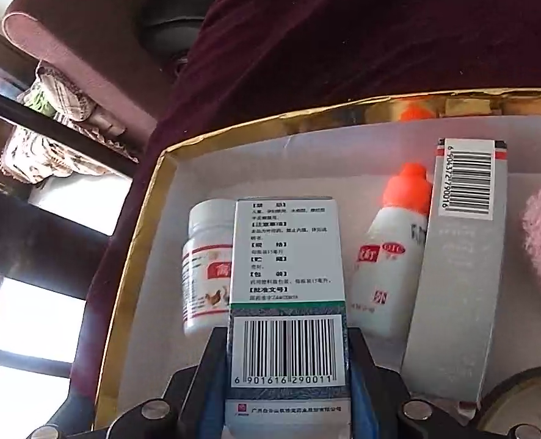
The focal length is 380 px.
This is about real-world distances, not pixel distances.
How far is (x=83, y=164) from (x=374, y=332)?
1.80 m

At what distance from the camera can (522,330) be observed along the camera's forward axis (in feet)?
0.36

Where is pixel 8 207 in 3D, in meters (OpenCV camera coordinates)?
(-0.387, -0.026, 0.459)

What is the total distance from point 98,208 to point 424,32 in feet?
5.88

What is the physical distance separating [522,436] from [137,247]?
17.2 centimetres

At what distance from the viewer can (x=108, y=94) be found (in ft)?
3.67

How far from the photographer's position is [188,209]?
0.20m

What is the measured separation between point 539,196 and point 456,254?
1.40 inches

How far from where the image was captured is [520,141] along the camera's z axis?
116 millimetres

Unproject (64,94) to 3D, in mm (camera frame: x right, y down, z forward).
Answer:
(-703, -439, 1102)

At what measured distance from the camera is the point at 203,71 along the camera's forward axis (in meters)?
0.27

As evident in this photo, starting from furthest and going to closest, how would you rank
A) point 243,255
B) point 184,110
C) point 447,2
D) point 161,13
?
point 161,13 > point 184,110 > point 447,2 > point 243,255

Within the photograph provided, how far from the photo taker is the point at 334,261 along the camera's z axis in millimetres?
114

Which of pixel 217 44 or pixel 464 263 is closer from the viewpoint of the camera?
pixel 464 263

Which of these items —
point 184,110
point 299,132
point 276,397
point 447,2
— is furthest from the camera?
point 184,110

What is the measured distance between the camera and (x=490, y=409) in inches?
3.59

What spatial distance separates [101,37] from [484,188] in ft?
3.89

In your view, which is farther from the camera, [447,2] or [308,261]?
[447,2]

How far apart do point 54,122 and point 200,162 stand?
463 millimetres

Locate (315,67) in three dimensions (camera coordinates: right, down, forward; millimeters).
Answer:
(26, -91, 210)

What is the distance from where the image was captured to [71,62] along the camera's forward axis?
96.5 cm

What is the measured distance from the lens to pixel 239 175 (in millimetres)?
197
